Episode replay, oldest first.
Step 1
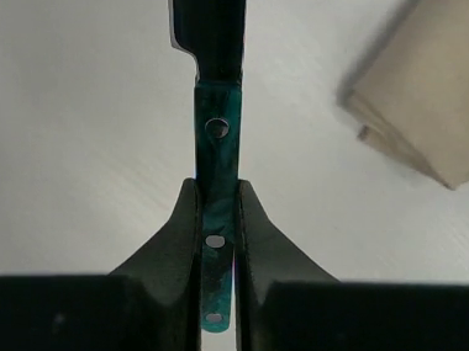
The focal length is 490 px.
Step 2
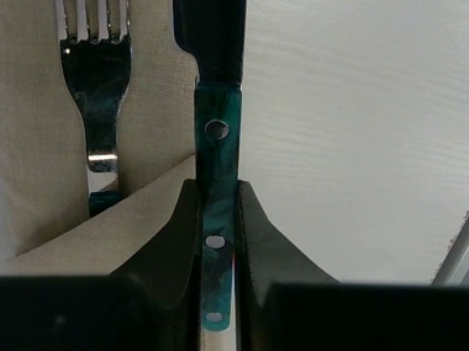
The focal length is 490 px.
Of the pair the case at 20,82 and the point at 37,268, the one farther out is the point at 37,268.
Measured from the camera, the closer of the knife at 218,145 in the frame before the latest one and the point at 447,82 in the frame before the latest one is the knife at 218,145 in the frame before the latest one.
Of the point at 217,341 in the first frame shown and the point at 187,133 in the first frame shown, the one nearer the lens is the point at 187,133 in the first frame shown.
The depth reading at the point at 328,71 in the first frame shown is 0.269 meters.
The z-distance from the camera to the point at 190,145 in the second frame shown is 0.184 meters.
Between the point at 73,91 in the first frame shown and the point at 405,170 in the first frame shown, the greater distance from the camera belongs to the point at 405,170 in the first frame shown.
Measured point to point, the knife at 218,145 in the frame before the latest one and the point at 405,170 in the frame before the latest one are 0.205 meters apart.
